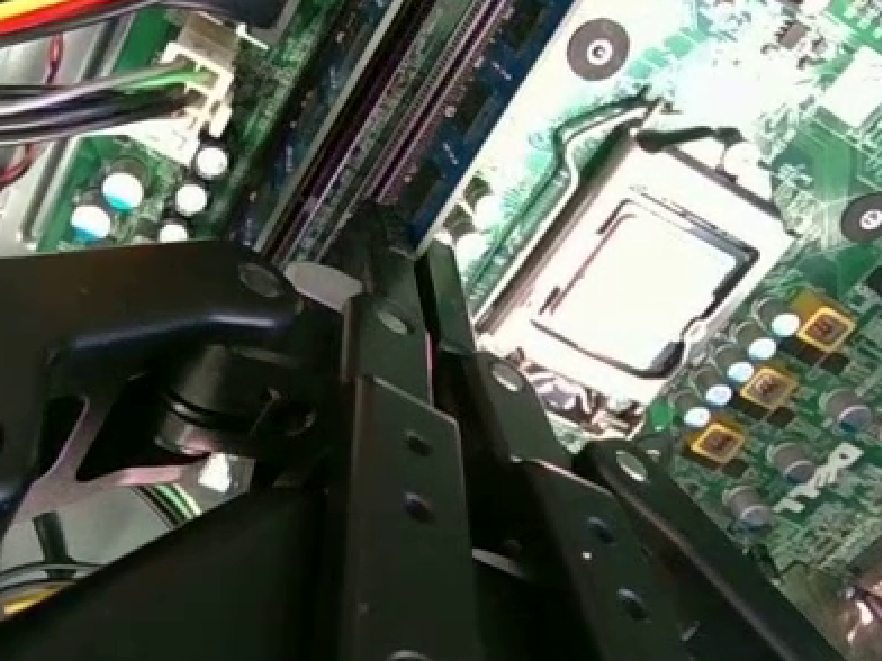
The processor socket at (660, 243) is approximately 5.5 centimetres in width.
